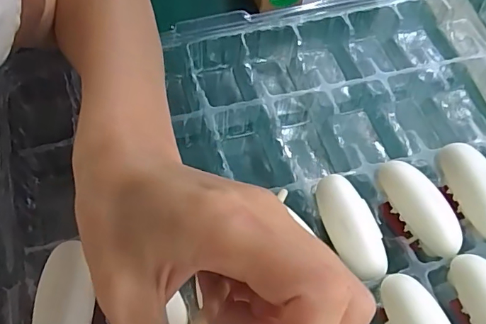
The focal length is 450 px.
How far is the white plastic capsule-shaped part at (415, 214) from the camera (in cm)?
27.5
